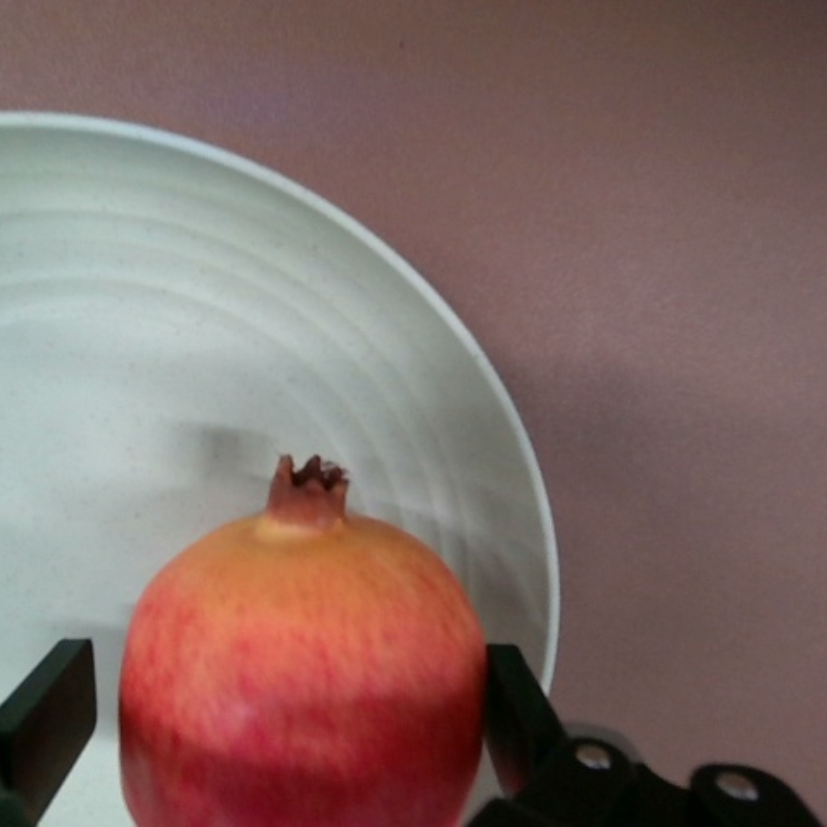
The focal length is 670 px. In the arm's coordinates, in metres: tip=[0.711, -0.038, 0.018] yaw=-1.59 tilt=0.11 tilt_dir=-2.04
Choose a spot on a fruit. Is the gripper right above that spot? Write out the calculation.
Fruit: at (302, 676)
Going straight down, the gripper lands at: (292, 631)
Gap right in the image ≈ 0.001 m
Gap up in the image ≈ 0.024 m, ignoring height (the point only appears below the landing spot because of the viewpoint)
Image right, in the arm's axes = (cos(yaw), sin(yaw)) = (cos(-1.59), sin(-1.59)) = (-0.019, -1.000)
Image up, in the arm's axes = (-sin(yaw), cos(yaw)) = (1.000, -0.019)
Move = gap right × image right + gap up × image up = 0.001 × (-0.019, -1.000) + 0.024 × (1.000, -0.019) = (0.024, -0.001) m
Goal = tip + move = (0.711, -0.038) + (0.024, -0.001) = (0.735, -0.039) m
Length of the move = √(0.024² + (-0.001)²) = 0.024 m
Lined up (within 0.02 m)? 0.024 ≥ 0.02, so no
